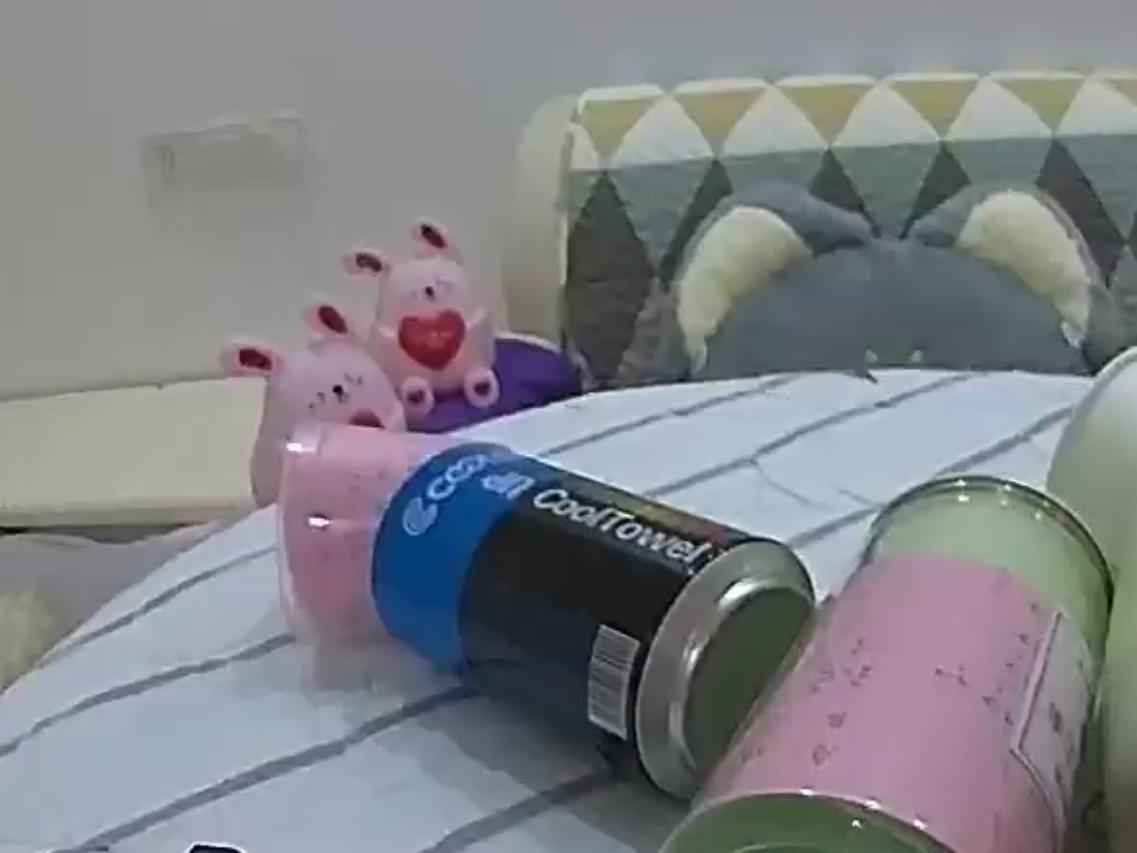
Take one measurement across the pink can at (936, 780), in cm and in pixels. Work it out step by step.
Physical size ≈ 5.9 cm
Edge pixels: (746, 728), (1067, 816)
Size in pixels = sqrt((1067 - 746)^2 + (816 - 728)^2) = 333 px
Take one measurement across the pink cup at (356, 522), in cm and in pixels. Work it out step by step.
Physical size ≈ 6.3 cm
Edge pixels: (341, 638), (370, 427)
Size in pixels = sqrt((370 - 341)^2 + (638 - 427)^2) = 213 px
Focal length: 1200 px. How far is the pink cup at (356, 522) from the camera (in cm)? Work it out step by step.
Distance = focal length * physical size / size in pixels = 1200 * 6.3 / 213 = 35.5 cm
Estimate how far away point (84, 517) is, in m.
1.125
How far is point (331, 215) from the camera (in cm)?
135.4
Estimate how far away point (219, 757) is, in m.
0.301
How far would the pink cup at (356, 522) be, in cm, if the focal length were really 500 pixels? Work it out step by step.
Distance = focal length * physical size / size in pixels = 500 * 6.3 / 213 = 14.8 cm
